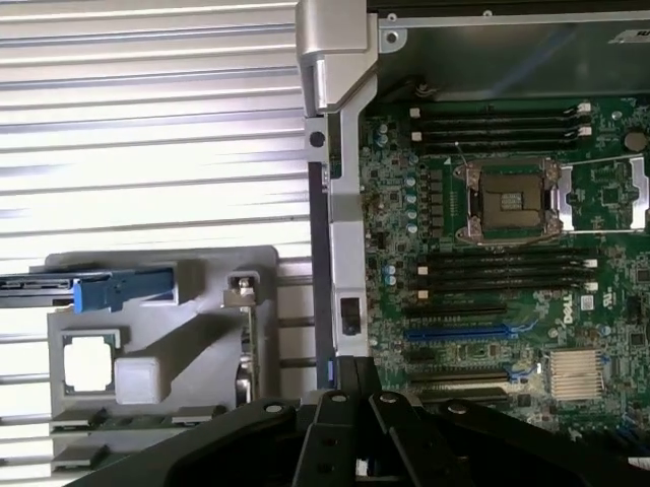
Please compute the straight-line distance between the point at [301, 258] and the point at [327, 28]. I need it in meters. Straight line: 0.215m.
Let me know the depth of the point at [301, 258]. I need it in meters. Maybe 0.381m.
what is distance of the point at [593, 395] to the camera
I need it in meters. I'd say 0.356m.
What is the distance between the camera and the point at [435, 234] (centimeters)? 35.2cm from the camera.
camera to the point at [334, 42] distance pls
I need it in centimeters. Looks like 20.8cm.
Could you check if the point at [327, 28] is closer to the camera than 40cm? Yes.
